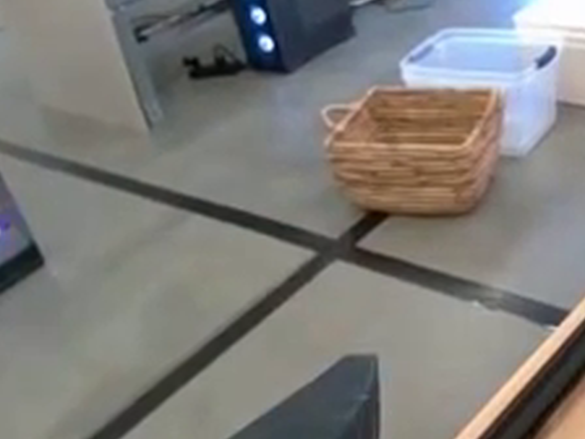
Camera-to-spot at pixel x=56, y=69 range? Report lengths in metres.
3.73

Estimate the camera's range to the spot at pixel x=238, y=212. Report lengths in metres.
2.76

Of the spot at pixel x=61, y=270 and the spot at pixel x=69, y=408, is the latter farther from the camera? Yes or no?
no

